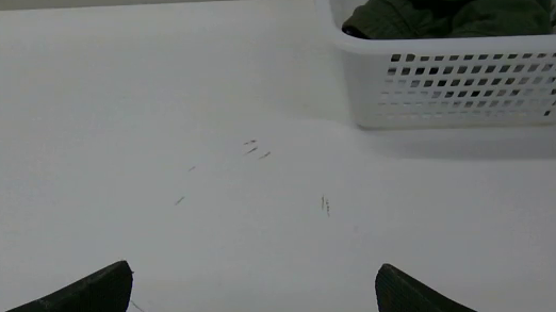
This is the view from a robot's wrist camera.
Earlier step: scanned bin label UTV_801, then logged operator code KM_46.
1. Left or right: where is the basket located at [472, 80] relative to the jaws?
Right.
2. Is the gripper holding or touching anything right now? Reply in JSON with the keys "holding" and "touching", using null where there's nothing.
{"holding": null, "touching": null}
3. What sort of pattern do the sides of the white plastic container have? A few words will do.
rows of small rectangular holes
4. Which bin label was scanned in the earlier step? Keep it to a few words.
UTV_801
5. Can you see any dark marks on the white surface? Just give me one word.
Yes
